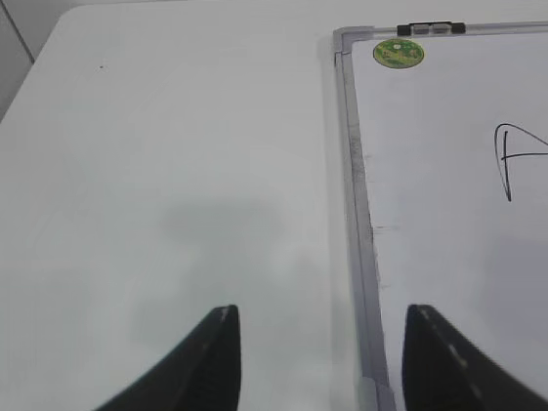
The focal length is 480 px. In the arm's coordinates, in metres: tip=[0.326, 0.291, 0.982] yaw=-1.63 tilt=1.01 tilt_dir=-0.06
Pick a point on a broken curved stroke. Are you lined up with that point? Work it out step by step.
Broken curved stroke: pixel (506, 156)
Spot straight below the gripper: below the image
Offset right in the image ≈ 0.169 m
Offset up in the image ≈ 0.257 m
Image right, in the arm's axes = (cos(yaw), sin(yaw)) = (cos(-1.63), sin(-1.63)) = (-0.059, -0.998)
Image up, in the arm's axes = (-sin(yaw), cos(yaw)) = (0.998, -0.059)
Move = offset right × image right + offset up × image up = 0.169 × (-0.059, -0.998) + 0.257 × (0.998, -0.059) = (0.247, -0.184) m
Goal = tip + move = (0.326, 0.291) + (0.247, -0.184) = (0.573, 0.107) m
Length of the move = √(0.247² + (-0.184)²) = 0.308 m
Lined up (within 0.02 m)? 0.308 ≥ 0.02, so no
